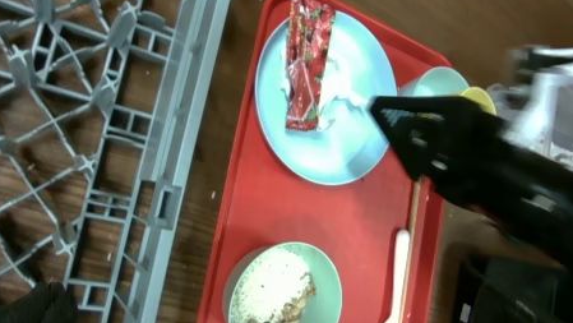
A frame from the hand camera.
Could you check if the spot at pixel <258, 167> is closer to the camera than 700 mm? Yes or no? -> Yes
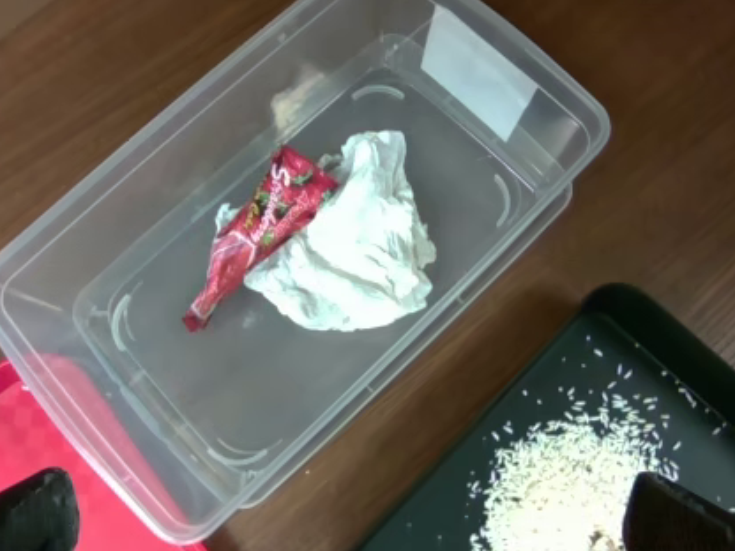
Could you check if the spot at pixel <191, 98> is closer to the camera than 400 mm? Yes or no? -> Yes
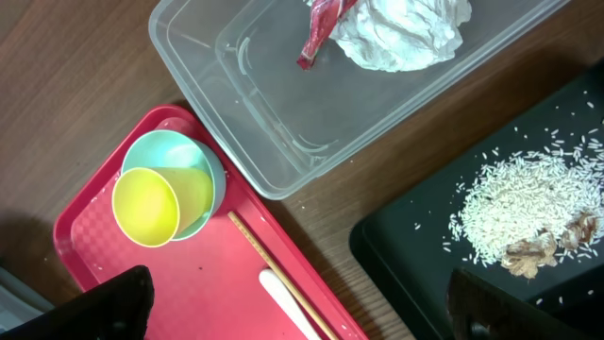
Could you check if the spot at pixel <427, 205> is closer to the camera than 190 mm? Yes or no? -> No
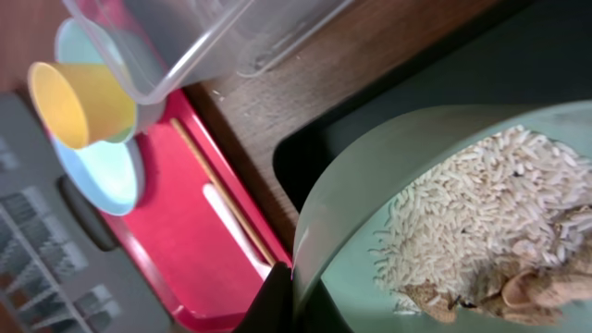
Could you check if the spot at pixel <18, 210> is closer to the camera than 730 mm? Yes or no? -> Yes
